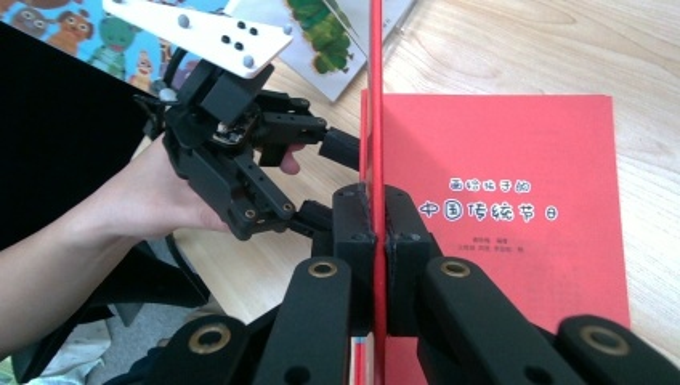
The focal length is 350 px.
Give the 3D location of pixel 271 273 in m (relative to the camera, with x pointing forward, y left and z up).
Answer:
(0.363, 0.069, -0.084)

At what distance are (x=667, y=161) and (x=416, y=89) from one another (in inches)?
7.60

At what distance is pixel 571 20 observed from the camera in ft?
0.912

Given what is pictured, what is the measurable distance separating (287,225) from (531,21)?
267mm

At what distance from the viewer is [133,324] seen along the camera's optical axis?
4.827ft

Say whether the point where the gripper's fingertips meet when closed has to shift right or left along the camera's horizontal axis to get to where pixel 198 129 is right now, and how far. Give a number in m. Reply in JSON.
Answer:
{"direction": "left", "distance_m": 0.089}

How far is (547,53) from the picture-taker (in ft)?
0.924

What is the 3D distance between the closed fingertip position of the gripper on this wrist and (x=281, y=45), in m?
0.123

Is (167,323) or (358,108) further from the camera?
(167,323)

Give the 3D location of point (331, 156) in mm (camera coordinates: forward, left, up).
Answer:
(264, 5, 28)

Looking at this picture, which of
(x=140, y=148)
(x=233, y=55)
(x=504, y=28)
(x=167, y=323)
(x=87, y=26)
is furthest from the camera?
(x=167, y=323)

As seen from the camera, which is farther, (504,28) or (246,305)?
(246,305)

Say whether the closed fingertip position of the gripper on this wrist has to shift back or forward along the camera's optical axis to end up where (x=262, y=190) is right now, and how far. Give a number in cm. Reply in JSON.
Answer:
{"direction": "forward", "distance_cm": 8.9}

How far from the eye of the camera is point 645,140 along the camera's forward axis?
24.2 centimetres

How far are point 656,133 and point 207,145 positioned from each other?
29.9 cm

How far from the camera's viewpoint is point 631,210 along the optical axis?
238 mm

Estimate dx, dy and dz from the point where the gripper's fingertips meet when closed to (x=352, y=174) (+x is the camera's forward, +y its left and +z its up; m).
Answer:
(0.230, -0.004, 0.027)

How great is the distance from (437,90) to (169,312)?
146.0 cm

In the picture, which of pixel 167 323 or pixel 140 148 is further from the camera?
pixel 167 323

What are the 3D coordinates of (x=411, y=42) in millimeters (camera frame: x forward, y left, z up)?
(340, -72, 148)

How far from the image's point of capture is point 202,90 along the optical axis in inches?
7.25

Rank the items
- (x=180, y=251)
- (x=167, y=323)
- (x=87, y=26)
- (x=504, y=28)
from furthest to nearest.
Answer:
(x=167, y=323) > (x=180, y=251) > (x=87, y=26) > (x=504, y=28)

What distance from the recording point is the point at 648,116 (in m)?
0.244

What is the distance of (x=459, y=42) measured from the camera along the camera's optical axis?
31.7 centimetres

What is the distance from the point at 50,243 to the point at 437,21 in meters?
0.374

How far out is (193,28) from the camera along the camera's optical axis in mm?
166

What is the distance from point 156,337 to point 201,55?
5.111 feet
